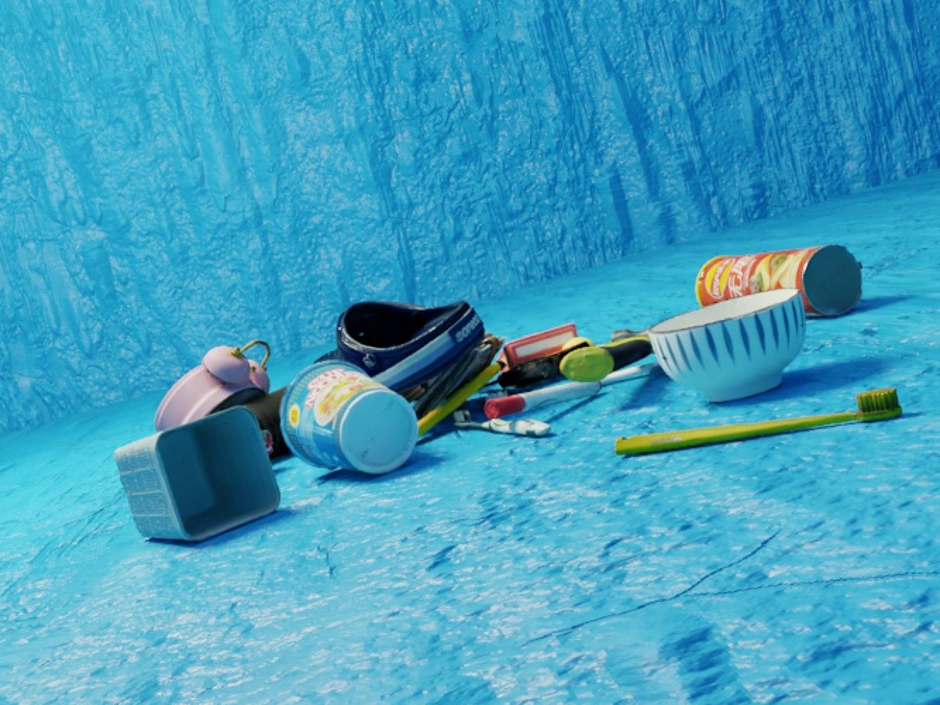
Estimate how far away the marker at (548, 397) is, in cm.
112.1
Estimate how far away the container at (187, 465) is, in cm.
104.9
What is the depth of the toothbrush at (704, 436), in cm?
82.0
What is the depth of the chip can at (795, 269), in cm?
133.1
